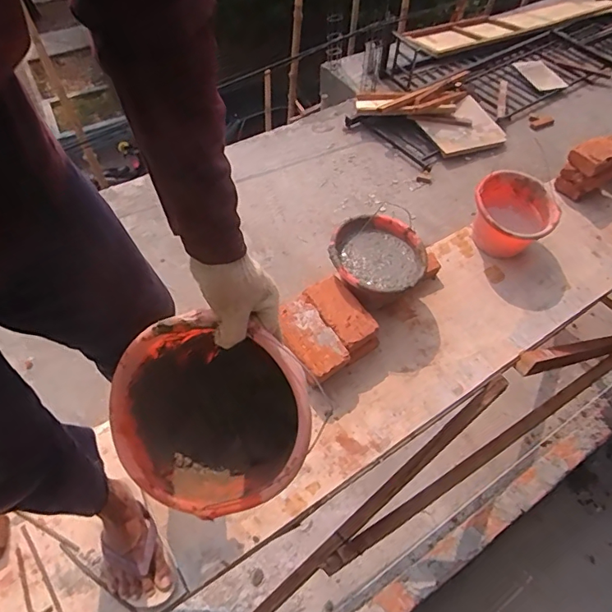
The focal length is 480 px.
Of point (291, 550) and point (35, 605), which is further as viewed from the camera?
point (291, 550)

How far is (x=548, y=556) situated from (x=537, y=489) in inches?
13.94

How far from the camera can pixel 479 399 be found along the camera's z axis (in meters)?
1.219

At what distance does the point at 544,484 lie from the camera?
1.923 meters

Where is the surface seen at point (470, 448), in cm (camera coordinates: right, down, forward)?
(80.6, 69.4, 236.1)

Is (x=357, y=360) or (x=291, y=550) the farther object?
(x=291, y=550)

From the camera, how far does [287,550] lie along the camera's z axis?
6.730 ft

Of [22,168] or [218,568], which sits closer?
[22,168]

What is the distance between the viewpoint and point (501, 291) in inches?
52.84

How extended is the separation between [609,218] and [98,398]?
2.234 m

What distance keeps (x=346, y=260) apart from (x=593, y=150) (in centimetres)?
87.5

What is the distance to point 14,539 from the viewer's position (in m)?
0.969

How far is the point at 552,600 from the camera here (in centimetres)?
193.7

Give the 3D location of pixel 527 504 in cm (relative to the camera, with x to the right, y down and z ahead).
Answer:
(85.3, 76.2, 185.3)

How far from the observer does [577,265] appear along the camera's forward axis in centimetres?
140.7

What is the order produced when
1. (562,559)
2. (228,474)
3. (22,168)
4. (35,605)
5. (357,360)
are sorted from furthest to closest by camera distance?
(562,559) > (357,360) > (35,605) > (228,474) > (22,168)

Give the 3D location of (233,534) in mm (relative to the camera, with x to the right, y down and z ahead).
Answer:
(-144, 456, 991)

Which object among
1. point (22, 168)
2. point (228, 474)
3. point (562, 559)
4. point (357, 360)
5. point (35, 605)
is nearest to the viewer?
point (22, 168)

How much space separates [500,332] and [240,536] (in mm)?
801

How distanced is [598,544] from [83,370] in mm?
2427

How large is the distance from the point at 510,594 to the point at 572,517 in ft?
1.458

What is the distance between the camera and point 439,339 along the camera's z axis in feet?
4.100

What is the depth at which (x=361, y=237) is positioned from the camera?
1251 millimetres
